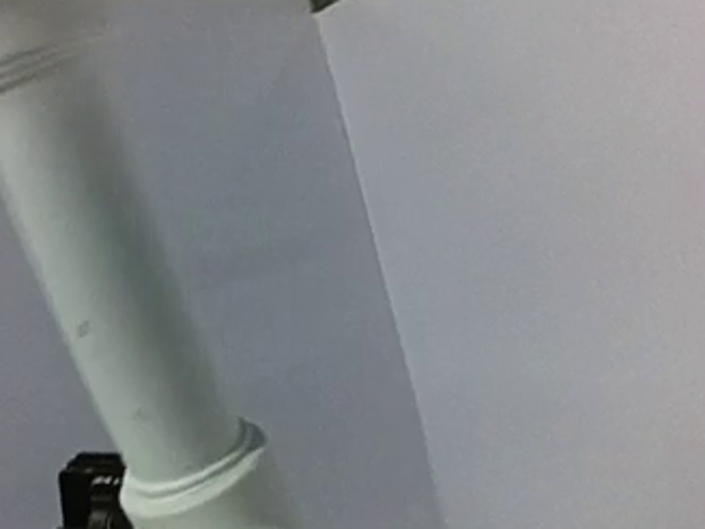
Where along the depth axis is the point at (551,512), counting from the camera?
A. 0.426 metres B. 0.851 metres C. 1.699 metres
B. 0.851 metres
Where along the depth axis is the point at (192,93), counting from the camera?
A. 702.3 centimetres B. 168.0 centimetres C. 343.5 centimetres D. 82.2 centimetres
D. 82.2 centimetres
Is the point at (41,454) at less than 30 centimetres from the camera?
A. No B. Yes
A. No
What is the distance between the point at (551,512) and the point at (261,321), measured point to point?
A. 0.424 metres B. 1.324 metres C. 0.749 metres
A. 0.424 metres
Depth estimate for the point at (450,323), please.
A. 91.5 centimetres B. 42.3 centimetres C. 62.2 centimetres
A. 91.5 centimetres
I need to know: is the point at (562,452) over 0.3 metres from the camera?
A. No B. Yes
B. Yes
